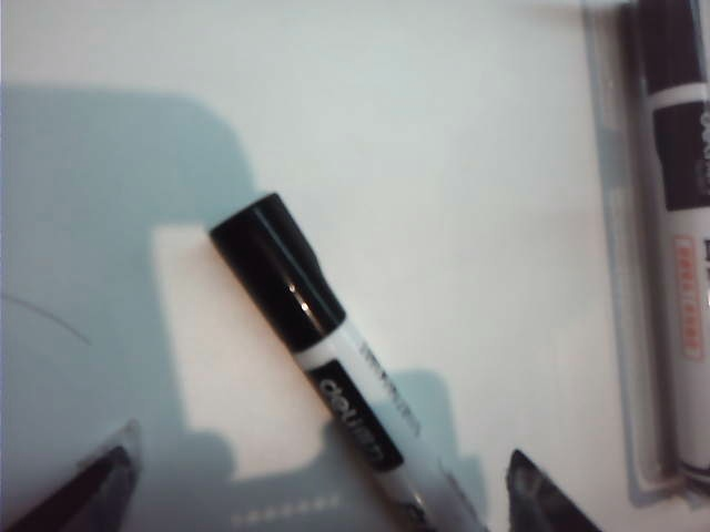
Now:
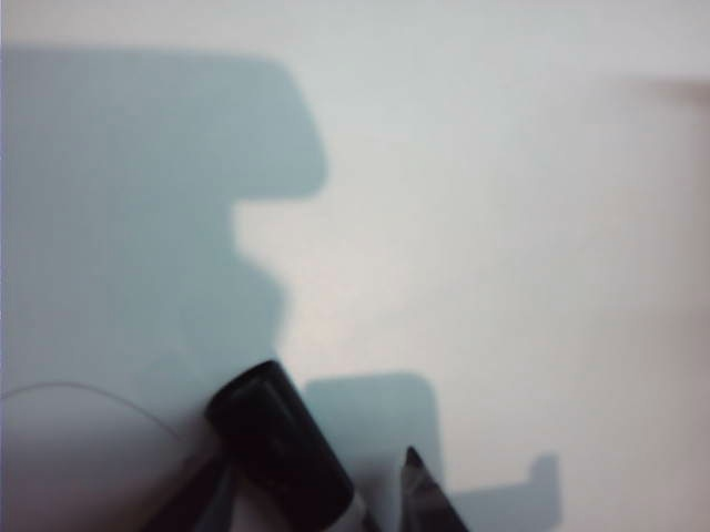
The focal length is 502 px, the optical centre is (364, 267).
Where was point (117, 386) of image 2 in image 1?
[50, 302]
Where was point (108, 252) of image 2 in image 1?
[37, 181]
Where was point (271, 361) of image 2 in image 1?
moved
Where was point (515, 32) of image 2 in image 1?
out of view
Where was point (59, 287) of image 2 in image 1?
out of view
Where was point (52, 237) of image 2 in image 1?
out of view
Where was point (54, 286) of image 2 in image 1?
out of view
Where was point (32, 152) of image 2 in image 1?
out of view
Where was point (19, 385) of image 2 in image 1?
out of view
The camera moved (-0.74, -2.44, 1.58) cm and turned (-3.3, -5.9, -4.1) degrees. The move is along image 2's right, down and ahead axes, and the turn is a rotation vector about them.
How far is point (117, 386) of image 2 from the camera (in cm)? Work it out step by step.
Same point in image 1: (50, 302)
Lens distortion: small
Without the rotation = (50, 302) rotated by (3.3, 5.9, 4.1) degrees = (117, 252)
Disparity in y = 252 - 386 = -134 px
Pixels from centre = 252 - 267 = -15 px
Depth = (focal length * move down - pixels from centre * move ahead) / disparity = (502 * (-2.44) - (-15) * 1.58) / (-134) = (-1224.88 - (-23.7)) / (-134) = -1201.18 / (-134) = 9.0 cm
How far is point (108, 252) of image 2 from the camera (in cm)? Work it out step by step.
Same point in image 1: (37, 181)
Lens distortion: small
Without the rotation = (37, 181) rotated by (3.3, 5.9, 4.1) degrees = (110, 136)
Disparity in y = 136 - 252 = -116 px
Pixels from centre = 136 - 267 = -131 px
Depth = (focal length * move down - pixels from centre * move ahead) / disparity = (502 * (-2.44) - (-131) * 1.58) / (-116) = (-1224.88 - (-206.98)) / (-116) = -1017.9 / (-116) = 8.8 cm
